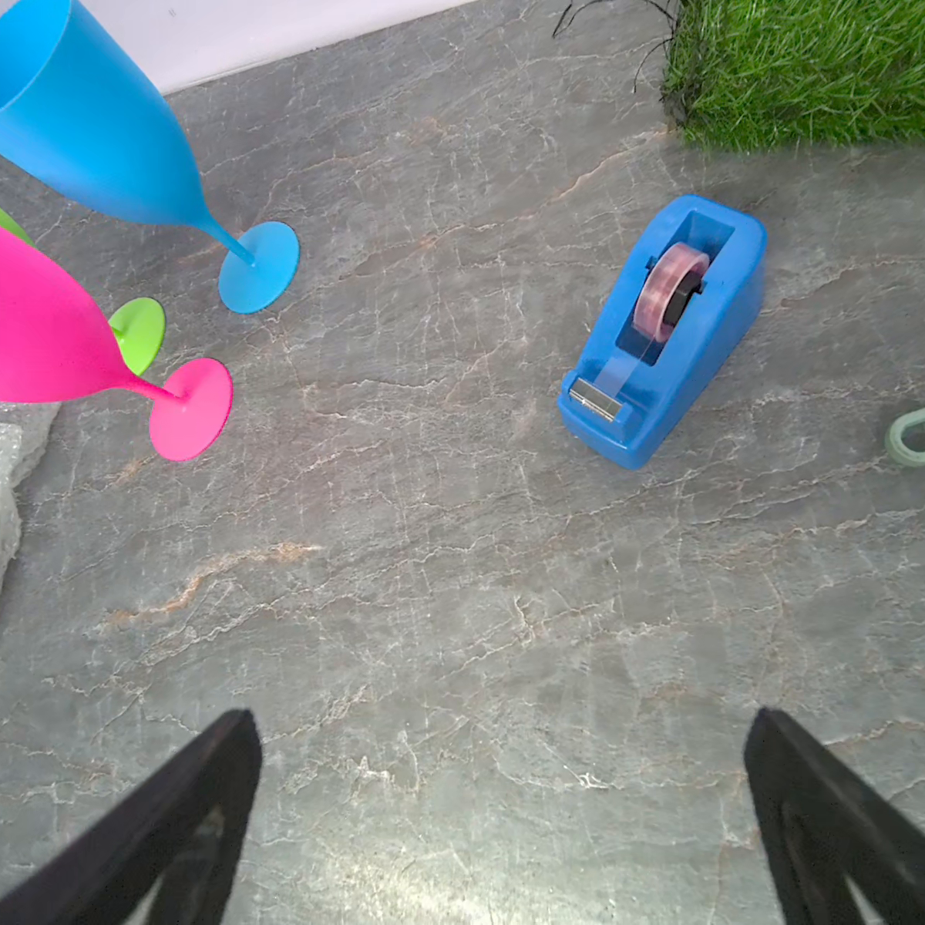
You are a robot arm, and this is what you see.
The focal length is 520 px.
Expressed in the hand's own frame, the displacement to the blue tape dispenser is 81 mm to the right, 36 mm up and 175 mm forward.
